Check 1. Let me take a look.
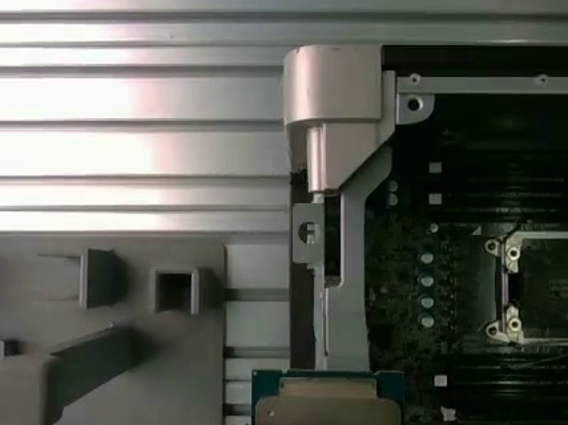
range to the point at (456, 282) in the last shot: 34.1 cm
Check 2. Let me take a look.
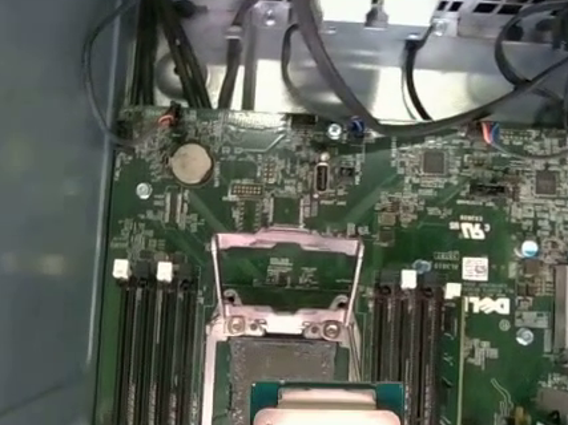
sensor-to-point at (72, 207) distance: 22.9 cm
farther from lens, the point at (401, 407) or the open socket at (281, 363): The open socket at (281, 363)
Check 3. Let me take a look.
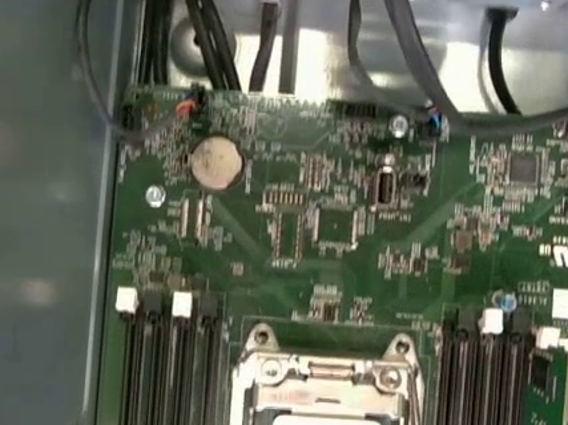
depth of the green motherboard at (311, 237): 21.0 cm
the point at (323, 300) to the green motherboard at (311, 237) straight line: 2.6 cm
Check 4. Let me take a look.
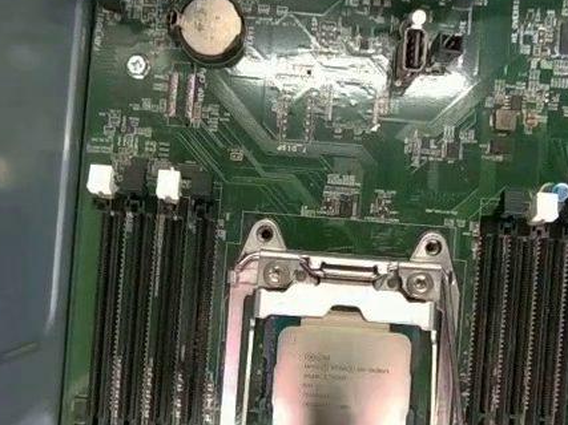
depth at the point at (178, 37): 17.5 cm
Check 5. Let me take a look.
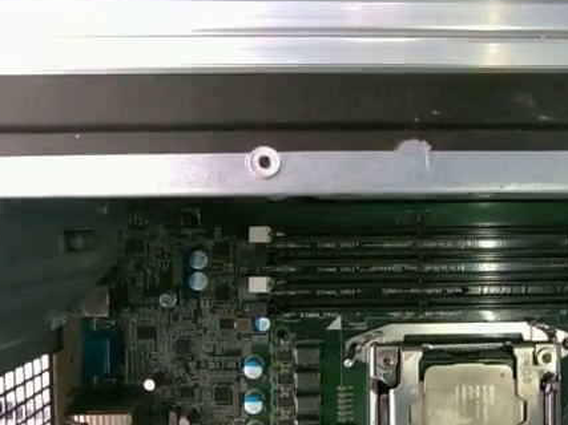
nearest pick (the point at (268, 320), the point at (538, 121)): The point at (538, 121)
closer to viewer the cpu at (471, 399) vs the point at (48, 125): The point at (48, 125)
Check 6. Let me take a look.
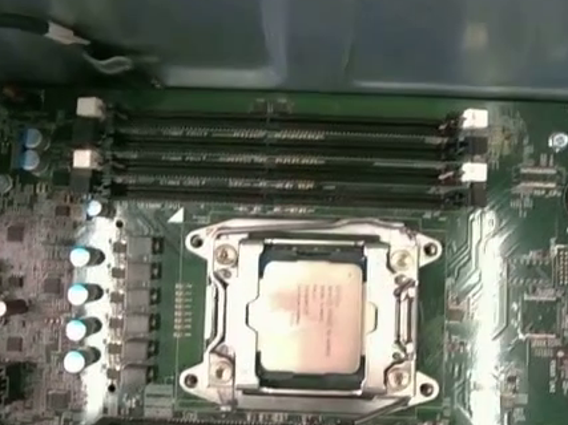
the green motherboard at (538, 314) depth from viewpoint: 20.8 cm
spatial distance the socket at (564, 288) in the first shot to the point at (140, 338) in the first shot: 28.6 cm
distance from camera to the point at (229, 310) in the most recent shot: 20.6 cm
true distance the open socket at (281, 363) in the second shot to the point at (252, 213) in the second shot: 7.6 cm
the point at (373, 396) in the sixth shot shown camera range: 20.2 cm
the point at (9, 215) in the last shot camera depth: 21.8 cm
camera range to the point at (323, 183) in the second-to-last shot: 8.1 cm
